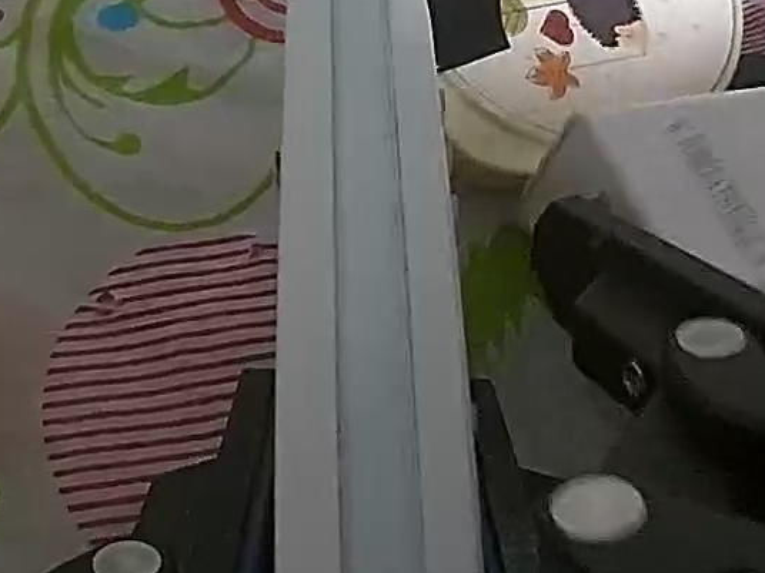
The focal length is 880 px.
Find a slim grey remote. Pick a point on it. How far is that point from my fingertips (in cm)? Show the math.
Where the fingertips would meet: at (354, 401), depth ≈ 13.1 cm
Slim grey remote: at (377, 461), depth ≈ 8.5 cm
Forward = object depth − fingertip depth = 8.5 − 13.1 = -4.6 cm
Right of the fingertips ≈ 0.2 cm
Down from the fingertips ≈ -0.6 cm
Distance = √(forward² + right² + down²) = √((-4.6)² + 0.2² + (-0.6)²) = 4.6 cm
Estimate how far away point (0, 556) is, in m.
0.110
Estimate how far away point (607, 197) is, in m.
0.124
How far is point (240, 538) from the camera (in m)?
0.082
